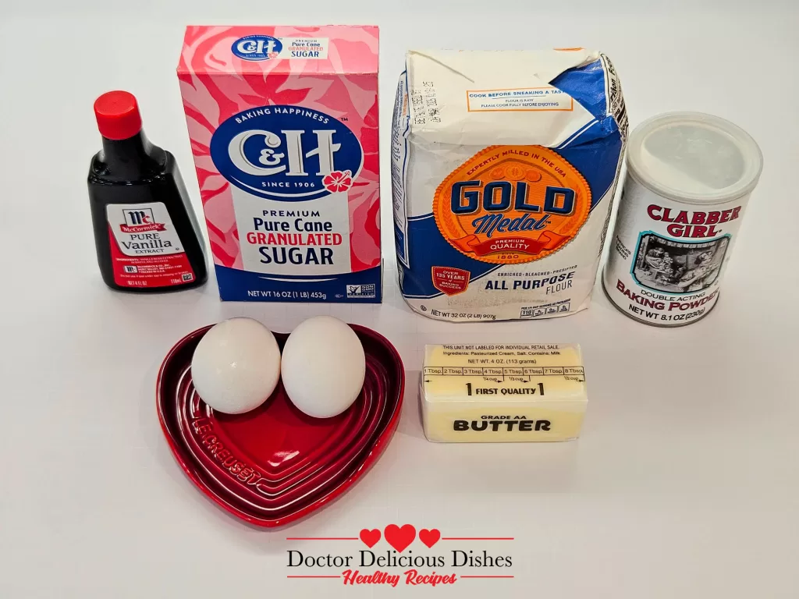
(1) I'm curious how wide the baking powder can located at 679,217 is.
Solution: 0.061 m
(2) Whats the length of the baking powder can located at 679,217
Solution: 0.111 m
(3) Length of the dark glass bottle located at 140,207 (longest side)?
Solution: 0.107 m
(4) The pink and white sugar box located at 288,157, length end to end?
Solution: 0.135 m
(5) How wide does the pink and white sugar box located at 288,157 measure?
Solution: 0.089 m
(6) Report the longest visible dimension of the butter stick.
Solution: 0.080 m
